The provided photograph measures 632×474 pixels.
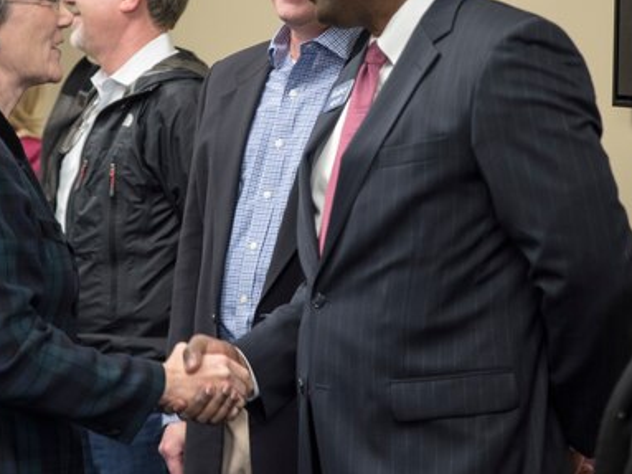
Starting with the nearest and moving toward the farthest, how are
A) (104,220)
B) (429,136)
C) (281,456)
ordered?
(429,136), (281,456), (104,220)

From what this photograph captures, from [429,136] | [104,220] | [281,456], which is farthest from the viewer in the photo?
[104,220]

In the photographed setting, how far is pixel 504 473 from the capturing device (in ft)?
6.90

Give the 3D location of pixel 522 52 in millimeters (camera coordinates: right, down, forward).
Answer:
(281, -252, 2080)

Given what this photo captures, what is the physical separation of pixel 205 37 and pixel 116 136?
1.68 m

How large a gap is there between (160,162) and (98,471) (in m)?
0.74

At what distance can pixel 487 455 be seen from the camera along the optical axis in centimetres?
209

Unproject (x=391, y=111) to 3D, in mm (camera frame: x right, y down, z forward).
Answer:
(106, -176, 2136)

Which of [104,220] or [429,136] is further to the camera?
[104,220]

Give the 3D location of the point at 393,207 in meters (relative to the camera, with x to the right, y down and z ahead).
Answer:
(0.11, -0.04, 2.09)

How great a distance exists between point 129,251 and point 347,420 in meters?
1.29

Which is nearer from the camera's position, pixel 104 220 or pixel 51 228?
pixel 51 228

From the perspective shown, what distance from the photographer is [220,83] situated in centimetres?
290

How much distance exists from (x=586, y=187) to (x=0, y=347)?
2.74ft

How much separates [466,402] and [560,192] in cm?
31

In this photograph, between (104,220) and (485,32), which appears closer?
(485,32)

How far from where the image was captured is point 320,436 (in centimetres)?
223

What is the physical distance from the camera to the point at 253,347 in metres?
2.51

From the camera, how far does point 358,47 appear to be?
2683mm

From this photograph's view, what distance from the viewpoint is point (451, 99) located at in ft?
6.84

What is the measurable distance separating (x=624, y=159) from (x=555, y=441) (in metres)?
1.30

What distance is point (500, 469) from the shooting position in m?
2.10

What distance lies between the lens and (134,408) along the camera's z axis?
91.7 inches
